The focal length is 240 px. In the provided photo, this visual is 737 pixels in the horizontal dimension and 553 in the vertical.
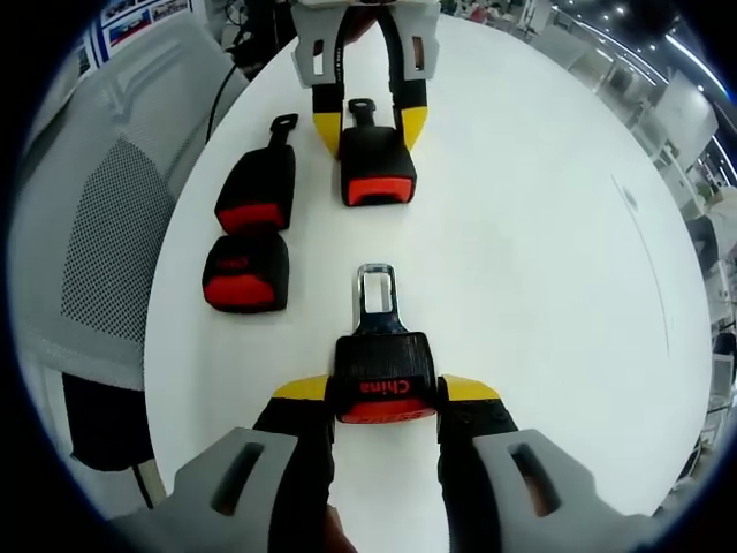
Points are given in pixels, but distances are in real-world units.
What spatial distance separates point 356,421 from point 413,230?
13.0cm

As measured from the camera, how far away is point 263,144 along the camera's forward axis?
0.678ft

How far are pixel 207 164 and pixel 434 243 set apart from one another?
242 mm

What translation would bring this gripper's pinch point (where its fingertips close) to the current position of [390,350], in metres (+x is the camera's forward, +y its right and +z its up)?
(-0.003, 0.004, 0.024)

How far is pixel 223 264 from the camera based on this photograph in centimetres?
12.1

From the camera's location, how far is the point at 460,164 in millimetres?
209

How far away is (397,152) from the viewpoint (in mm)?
164

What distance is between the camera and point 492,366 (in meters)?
0.139

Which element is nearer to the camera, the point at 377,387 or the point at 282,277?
the point at 377,387

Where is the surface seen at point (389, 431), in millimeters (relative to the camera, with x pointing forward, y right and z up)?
(121, 9, -89)

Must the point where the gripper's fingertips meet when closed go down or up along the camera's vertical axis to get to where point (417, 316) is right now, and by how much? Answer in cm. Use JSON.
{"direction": "up", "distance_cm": 3.7}

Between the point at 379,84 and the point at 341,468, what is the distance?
412mm

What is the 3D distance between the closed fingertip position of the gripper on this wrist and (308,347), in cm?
4.9

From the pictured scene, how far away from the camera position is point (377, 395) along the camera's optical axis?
4.31 inches

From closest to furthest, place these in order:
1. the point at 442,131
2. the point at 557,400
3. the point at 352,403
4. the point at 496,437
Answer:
the point at 496,437 → the point at 352,403 → the point at 557,400 → the point at 442,131

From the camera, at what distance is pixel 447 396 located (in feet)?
0.289

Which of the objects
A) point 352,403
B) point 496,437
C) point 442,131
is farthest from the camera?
point 442,131

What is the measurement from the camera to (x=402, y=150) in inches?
6.53

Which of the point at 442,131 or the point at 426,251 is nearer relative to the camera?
the point at 426,251

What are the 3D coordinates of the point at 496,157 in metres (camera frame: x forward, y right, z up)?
(0.222, 0.134, 0.132)

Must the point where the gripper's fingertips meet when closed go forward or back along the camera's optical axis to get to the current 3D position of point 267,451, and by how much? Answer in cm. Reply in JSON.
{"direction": "back", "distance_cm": 7.4}

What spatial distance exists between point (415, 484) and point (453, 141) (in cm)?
30.2

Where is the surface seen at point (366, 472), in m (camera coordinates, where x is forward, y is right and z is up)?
(0.110, -0.005, -0.115)

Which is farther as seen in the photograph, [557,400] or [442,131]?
[442,131]

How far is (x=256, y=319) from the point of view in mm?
141

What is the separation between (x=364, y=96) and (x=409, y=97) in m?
0.146

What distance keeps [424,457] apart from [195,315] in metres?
0.178
